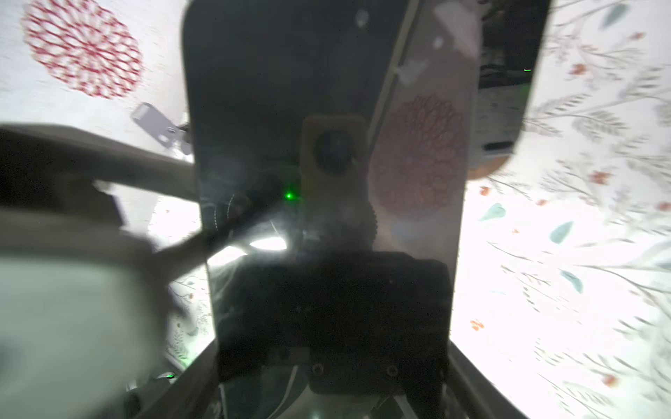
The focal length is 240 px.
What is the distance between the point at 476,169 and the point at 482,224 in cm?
6.0

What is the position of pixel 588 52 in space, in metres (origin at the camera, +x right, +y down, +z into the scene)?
(0.274, -0.152, 0.251)

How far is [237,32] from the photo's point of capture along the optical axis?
57 millimetres

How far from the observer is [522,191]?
0.254 m

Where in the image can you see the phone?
(327, 108)

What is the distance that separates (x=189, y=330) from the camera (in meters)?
0.433

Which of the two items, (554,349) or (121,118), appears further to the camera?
(121,118)

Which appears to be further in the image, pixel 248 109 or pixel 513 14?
pixel 513 14

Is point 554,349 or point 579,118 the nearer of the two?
point 554,349

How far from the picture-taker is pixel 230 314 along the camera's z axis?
70 millimetres

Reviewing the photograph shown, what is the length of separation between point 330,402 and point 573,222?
0.290 meters

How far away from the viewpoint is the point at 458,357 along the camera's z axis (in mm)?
74

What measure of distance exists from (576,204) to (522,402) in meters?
0.188

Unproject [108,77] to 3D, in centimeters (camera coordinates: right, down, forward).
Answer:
(-48.0, -25.2, 50.0)

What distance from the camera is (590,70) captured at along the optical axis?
24.8 cm

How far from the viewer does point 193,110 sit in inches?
2.36

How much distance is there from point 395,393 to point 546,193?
0.275 metres

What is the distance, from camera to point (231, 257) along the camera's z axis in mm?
67
